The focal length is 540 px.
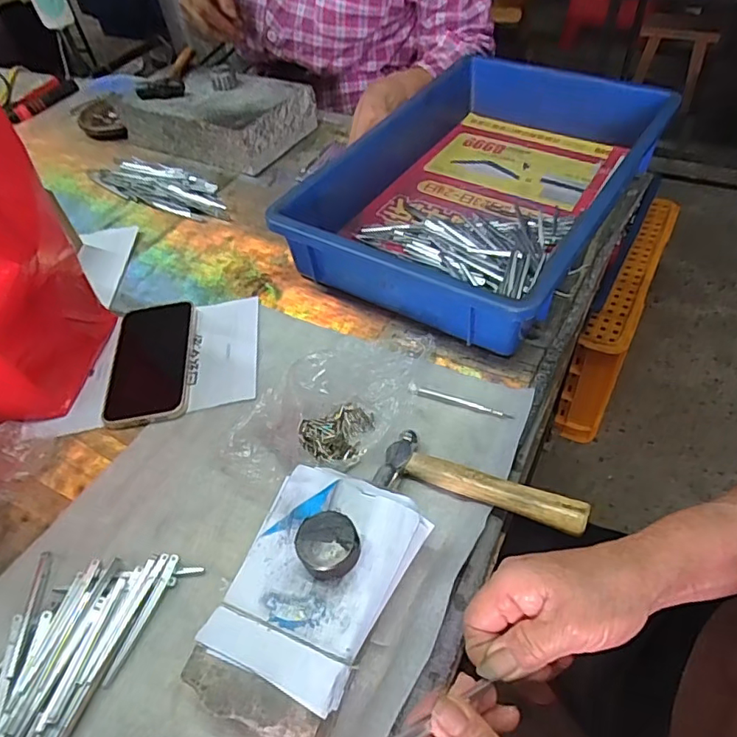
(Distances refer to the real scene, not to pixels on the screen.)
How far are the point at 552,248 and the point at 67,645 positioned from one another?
525 mm

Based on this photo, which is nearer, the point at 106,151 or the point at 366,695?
the point at 366,695

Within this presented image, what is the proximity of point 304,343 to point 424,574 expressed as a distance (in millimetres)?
250

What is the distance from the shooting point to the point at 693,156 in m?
1.370

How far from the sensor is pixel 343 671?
0.298 meters

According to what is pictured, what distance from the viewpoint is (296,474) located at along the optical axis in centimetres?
37.9

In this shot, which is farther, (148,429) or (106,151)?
(106,151)

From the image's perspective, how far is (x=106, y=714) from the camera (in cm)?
33.2

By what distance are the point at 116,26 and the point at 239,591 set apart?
2.245 metres

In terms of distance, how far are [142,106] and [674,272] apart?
3.749ft

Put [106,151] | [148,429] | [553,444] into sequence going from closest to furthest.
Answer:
[148,429]
[106,151]
[553,444]

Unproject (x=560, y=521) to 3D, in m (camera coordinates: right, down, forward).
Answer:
(0.134, 0.107, 0.364)

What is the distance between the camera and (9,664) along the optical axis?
1.147 ft

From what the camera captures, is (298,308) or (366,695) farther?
(298,308)

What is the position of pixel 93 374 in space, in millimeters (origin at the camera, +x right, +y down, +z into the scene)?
(-259, 8, 529)

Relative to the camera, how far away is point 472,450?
43.0cm

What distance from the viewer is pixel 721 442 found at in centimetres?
97.0

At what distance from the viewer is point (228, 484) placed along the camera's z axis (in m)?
0.432

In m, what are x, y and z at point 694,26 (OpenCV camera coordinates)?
(0.895, -0.931, 1.516)

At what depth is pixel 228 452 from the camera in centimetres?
43.4

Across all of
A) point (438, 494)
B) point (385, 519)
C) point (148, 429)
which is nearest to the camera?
point (385, 519)

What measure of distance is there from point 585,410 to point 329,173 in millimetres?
654

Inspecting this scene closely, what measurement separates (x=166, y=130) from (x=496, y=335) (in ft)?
1.815
